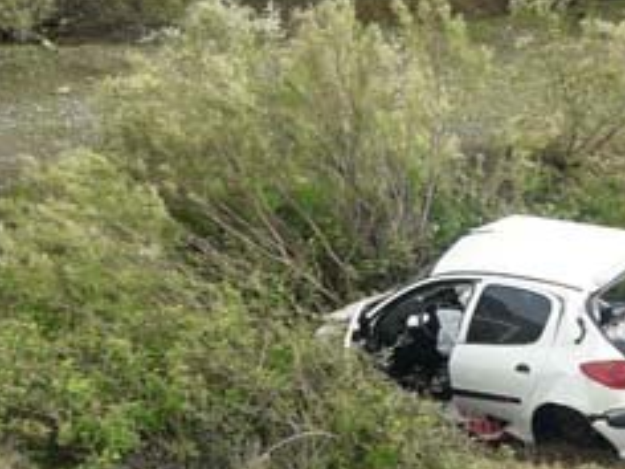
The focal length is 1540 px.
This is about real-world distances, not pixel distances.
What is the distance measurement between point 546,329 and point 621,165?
5.01 meters

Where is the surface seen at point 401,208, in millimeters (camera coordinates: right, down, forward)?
(775, -232, 13420)

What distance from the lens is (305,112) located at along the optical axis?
13.3 meters

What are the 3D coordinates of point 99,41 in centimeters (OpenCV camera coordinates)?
(-292, -266, 2175)

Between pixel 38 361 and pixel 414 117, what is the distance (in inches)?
167

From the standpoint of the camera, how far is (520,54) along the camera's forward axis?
1875 cm

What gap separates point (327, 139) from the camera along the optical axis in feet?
43.6

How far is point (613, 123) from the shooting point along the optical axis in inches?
576

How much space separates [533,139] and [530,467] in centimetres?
543

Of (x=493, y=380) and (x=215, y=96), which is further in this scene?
(x=215, y=96)

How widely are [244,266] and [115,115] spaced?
2088 millimetres

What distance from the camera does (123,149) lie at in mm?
13910

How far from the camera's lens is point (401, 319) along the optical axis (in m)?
11.0

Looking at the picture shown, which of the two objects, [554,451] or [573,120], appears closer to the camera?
[554,451]

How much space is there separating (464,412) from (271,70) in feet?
13.7

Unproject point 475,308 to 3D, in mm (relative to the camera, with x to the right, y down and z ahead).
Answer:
(1113, 507, 10461)

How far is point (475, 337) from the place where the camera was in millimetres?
10455

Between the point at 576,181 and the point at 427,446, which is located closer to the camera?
the point at 427,446

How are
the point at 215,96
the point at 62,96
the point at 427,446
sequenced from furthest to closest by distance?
the point at 62,96 > the point at 215,96 > the point at 427,446

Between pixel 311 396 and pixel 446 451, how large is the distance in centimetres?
98

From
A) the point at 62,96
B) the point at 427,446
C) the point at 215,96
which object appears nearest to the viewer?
the point at 427,446

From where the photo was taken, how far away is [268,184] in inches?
537

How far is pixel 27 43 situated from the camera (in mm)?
20899
